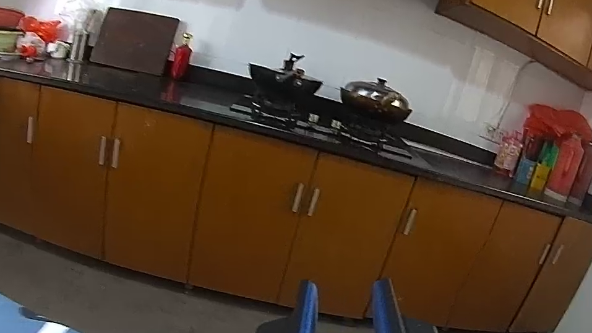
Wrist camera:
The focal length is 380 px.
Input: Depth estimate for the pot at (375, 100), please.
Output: 1460mm
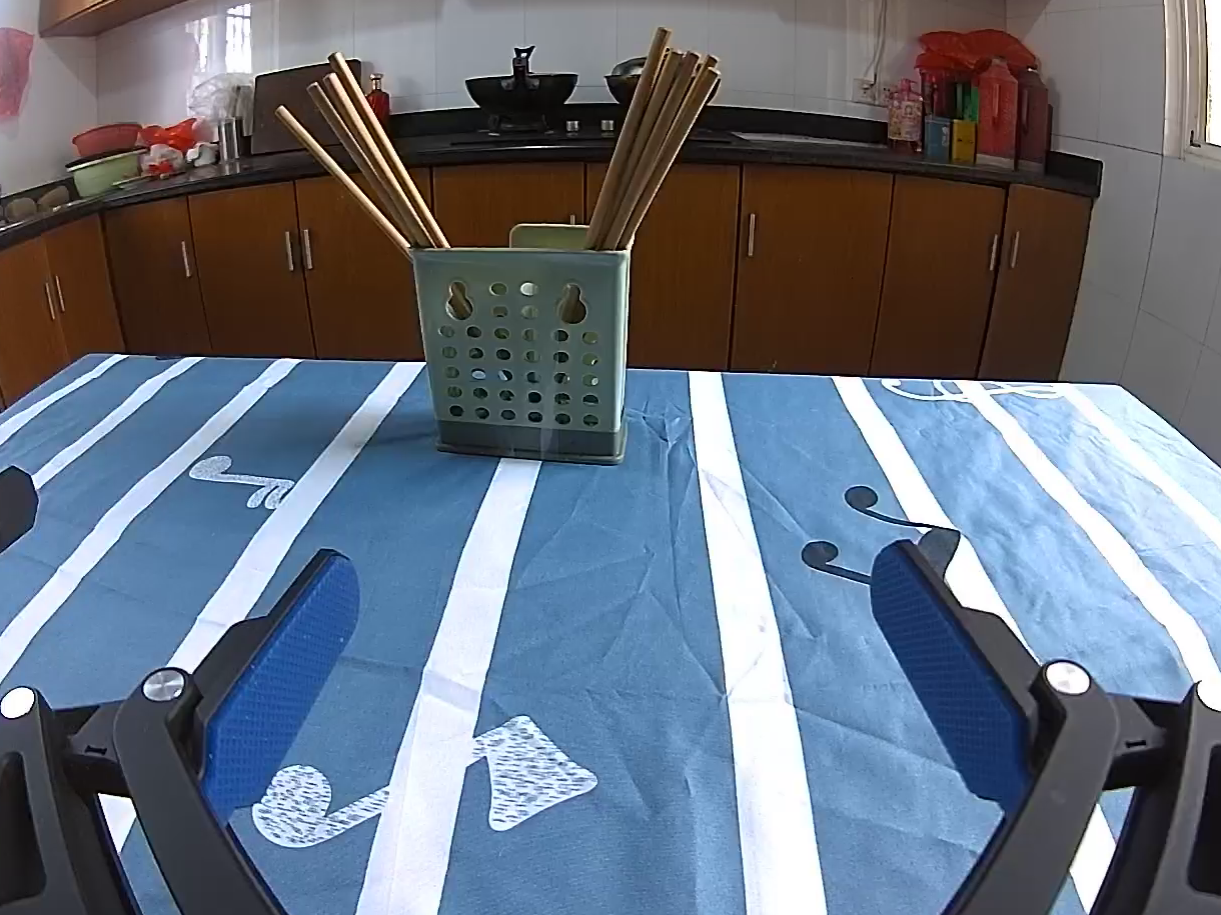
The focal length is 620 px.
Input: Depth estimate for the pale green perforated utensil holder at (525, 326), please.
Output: 365mm
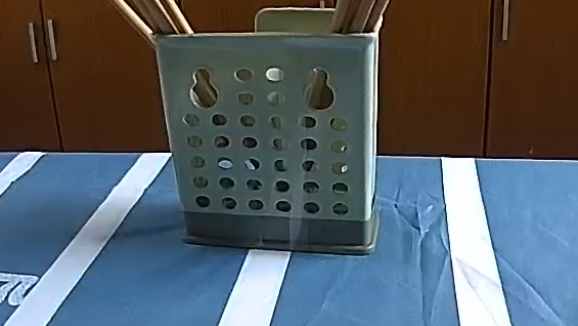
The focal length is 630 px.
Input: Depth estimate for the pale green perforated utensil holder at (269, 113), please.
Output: 363mm
